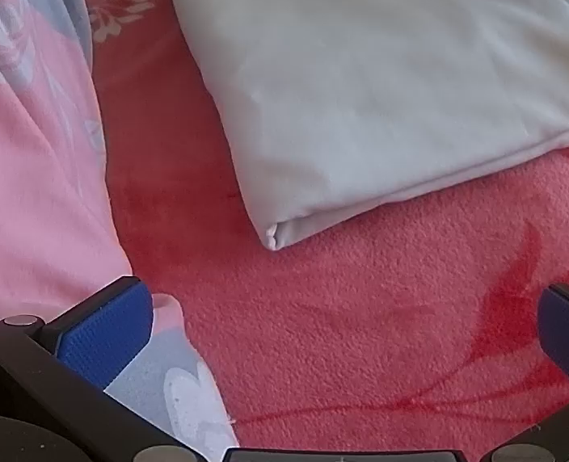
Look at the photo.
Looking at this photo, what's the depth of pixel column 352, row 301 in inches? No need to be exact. approx. 13 inches
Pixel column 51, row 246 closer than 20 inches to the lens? yes
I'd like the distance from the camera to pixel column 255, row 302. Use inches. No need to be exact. approx. 13 inches
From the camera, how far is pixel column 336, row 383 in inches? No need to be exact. approx. 12 inches
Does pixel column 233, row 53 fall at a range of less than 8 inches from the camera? no
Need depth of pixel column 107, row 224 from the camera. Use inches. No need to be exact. approx. 11 inches
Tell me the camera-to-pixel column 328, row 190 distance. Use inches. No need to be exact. approx. 12 inches
